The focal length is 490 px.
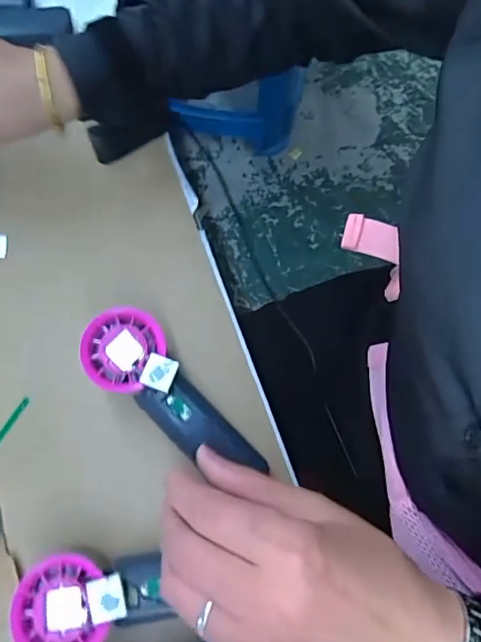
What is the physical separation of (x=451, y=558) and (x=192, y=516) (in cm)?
22.3

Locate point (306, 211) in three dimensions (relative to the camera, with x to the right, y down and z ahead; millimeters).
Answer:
(157, -278, 1230)

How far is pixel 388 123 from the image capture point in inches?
52.11

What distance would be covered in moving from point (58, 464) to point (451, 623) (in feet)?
0.853

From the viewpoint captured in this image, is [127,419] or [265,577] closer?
[265,577]

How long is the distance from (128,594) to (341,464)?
269mm

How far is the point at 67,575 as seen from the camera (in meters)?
0.298

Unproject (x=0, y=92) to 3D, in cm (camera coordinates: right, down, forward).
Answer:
(-16.0, -15.2, 30.0)

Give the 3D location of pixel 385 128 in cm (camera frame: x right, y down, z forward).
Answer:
(38.2, -52.3, 132.8)

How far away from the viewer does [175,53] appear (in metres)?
0.325

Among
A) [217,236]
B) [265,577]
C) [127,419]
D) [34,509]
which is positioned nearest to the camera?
[265,577]

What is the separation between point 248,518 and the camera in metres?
0.236

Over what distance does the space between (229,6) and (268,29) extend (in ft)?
0.102

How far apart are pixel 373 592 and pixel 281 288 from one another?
962mm

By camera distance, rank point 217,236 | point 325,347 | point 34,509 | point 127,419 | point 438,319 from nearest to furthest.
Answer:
point 438,319, point 34,509, point 127,419, point 325,347, point 217,236

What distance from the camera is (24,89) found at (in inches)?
11.99

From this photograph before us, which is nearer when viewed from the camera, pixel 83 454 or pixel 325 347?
pixel 83 454

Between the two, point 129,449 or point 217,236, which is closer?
point 129,449

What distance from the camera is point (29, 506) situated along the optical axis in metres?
0.348

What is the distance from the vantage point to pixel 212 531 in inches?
9.32

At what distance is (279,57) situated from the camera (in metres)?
0.358

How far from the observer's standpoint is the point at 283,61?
0.363 m

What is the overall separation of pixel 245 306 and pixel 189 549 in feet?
3.012
